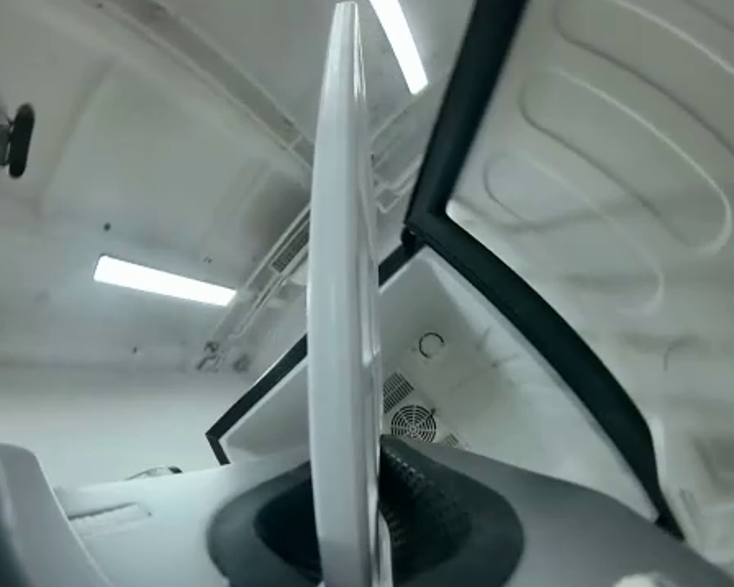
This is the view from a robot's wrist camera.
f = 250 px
Determine the distance from pixel (254, 243) to pixel (222, 297). Report lengths in feet.
Answer: About 2.8 feet.
Determine the distance from pixel (397, 420) to pixel (267, 232). Report lengths in feet.
Answer: About 9.4 feet.
Determine the distance from pixel (385, 95) to pixel (531, 254). Report lengths in feet.
Answer: About 10.7 feet.
Given pixel (531, 254) and pixel (397, 420), return the one closer to the camera.
Answer: Pixel (531, 254).
Let me know the depth of pixel (507, 118). Report lengths in feet.
Answer: About 0.5 feet.
Is the separation between pixel (267, 232) and the camera under 5 feet? True or false?
Answer: False.
